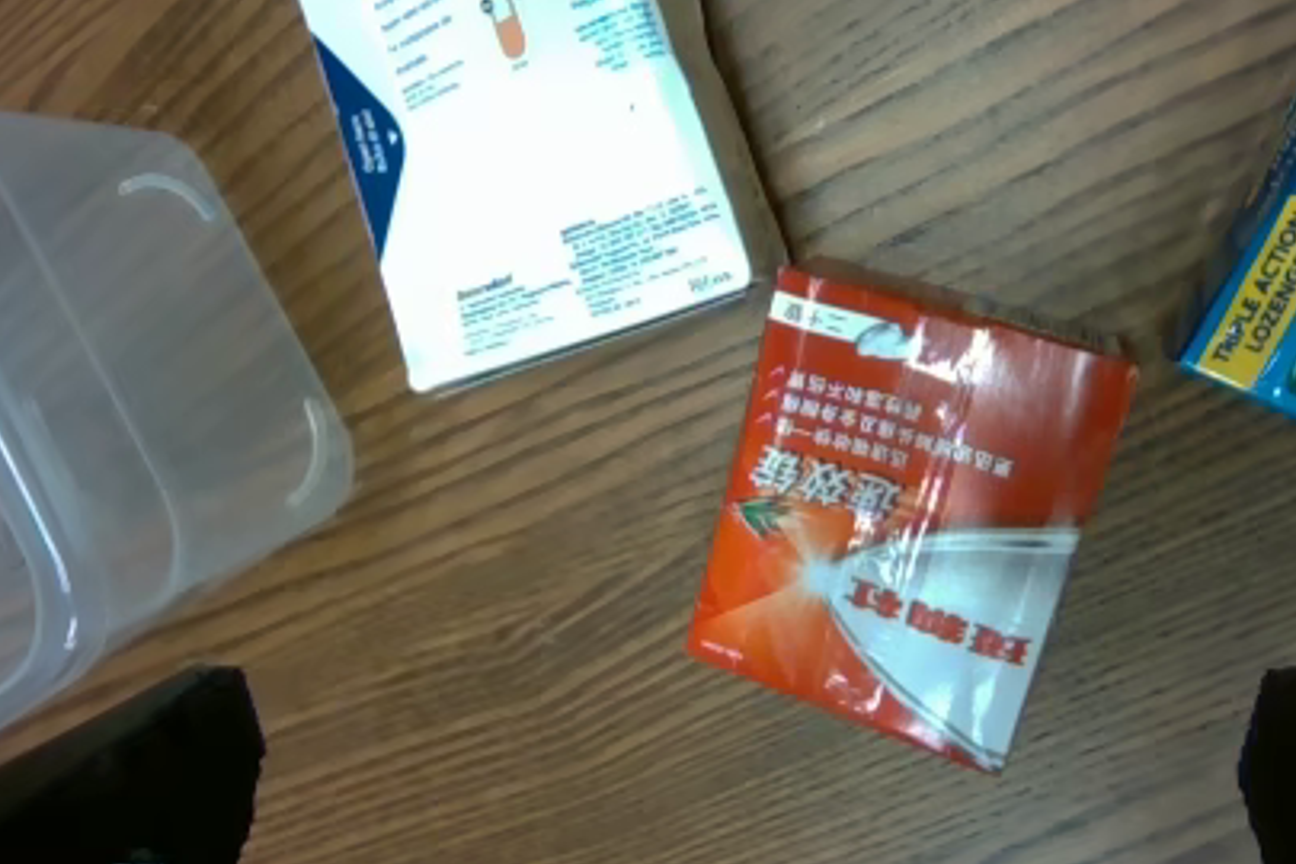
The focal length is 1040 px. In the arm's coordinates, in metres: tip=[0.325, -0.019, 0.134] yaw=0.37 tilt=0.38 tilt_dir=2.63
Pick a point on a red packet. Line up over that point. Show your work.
Red packet: at (932, 417)
Where the gripper would land: (883, 448)
Error right in the picture ≈ 0.010 m
Error up in the picture ≈ 0.006 m
Picture right, in the arm's axes = (cos(yaw), sin(yaw)) = (cos(0.37), sin(0.37)) = (0.932, 0.362)
Picture up, in the arm's axes = (-sin(yaw), cos(yaw)) = (-0.362, 0.932)
Move = error right · picture right + error up · picture up = 0.010 · (0.932, 0.362) + 0.006 · (-0.362, 0.932) = (0.007, 0.009) m
Goal = tip + move = (0.325, -0.019) + (0.007, 0.009) = (0.332, -0.010) m
Distance to move = √(0.007² + 0.009²) = 0.011 m
Lined up to begin with (within 0.02 m)? 0.011 < 0.02, so yes
